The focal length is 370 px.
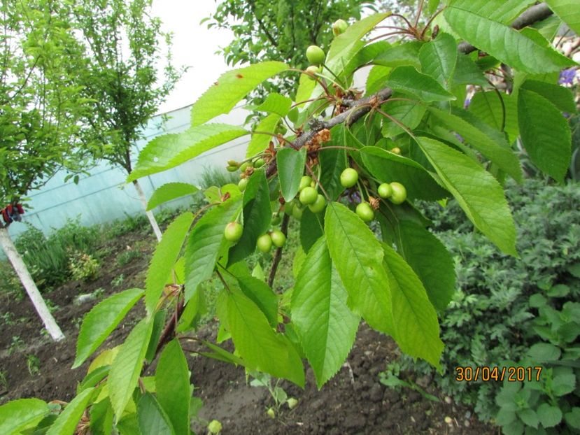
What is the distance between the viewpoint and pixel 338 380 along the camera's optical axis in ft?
6.32

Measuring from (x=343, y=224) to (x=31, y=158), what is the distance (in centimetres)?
336

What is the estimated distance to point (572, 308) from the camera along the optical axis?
1379 mm

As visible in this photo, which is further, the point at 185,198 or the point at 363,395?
the point at 185,198

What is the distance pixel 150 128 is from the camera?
23.6 feet

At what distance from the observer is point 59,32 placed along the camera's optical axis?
323cm

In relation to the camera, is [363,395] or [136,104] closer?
[363,395]

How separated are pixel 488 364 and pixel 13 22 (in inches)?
162

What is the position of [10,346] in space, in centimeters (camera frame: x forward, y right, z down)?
(348, -264, 122)

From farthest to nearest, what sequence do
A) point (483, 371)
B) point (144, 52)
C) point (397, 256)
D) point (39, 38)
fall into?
1. point (144, 52)
2. point (39, 38)
3. point (483, 371)
4. point (397, 256)

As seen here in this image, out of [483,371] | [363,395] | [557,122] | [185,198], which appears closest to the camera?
[557,122]

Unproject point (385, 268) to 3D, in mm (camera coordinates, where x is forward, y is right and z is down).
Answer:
(416, 108, 58)

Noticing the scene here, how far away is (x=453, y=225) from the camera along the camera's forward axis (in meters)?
2.59

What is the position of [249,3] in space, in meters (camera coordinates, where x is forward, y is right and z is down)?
(2.91, -0.32, -1.69)

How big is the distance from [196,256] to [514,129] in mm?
598

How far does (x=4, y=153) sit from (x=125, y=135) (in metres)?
2.27

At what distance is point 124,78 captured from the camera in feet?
15.7

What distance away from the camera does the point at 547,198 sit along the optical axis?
77.9 inches

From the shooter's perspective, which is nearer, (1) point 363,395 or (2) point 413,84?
(2) point 413,84

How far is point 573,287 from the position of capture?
1.50 meters

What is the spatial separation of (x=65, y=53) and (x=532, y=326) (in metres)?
4.77

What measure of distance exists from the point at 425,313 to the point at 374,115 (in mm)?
307

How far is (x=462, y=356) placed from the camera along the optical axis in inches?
62.6
